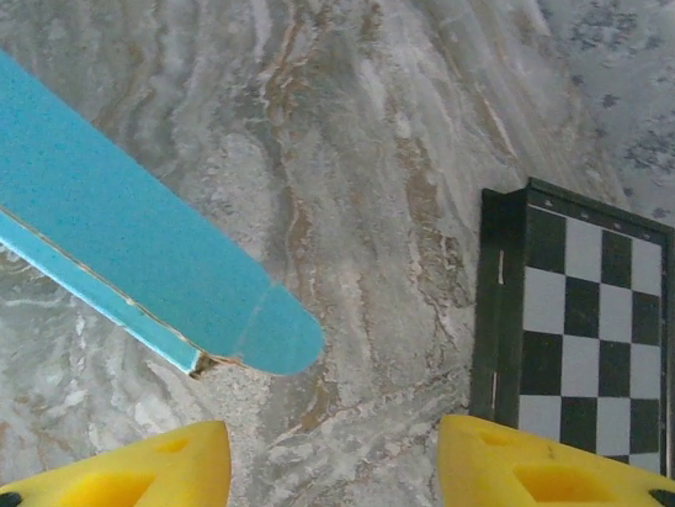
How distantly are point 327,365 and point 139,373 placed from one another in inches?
3.98

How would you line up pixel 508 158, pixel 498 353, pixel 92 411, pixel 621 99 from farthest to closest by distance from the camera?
pixel 621 99, pixel 508 158, pixel 498 353, pixel 92 411

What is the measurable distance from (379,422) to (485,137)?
216mm

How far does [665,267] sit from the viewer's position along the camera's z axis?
15.39 inches

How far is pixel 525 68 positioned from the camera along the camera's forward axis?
1.266 ft

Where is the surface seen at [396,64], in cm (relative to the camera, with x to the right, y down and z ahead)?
(3.9, -12.4, 31.8)

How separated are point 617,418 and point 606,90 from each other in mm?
268

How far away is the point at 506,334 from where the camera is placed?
30.8cm

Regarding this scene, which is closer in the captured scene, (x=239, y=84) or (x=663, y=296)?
(x=239, y=84)

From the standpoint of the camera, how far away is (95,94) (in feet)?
0.73

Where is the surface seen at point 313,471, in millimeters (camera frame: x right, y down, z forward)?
(-13, 121, 264)

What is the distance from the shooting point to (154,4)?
242mm

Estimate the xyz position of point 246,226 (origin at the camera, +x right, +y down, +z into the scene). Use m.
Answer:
(-0.048, -0.014, 0.257)

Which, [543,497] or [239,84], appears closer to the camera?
[543,497]

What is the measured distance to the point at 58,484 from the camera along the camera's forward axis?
2.61 inches

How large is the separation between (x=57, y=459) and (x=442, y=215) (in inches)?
10.12

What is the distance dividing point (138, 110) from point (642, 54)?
37.7 cm

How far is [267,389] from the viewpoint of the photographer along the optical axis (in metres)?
0.26

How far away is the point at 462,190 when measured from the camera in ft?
1.11

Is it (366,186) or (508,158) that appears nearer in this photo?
(366,186)

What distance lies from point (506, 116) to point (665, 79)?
0.432 feet

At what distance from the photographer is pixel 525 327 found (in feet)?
0.99

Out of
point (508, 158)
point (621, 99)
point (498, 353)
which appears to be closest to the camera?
point (498, 353)
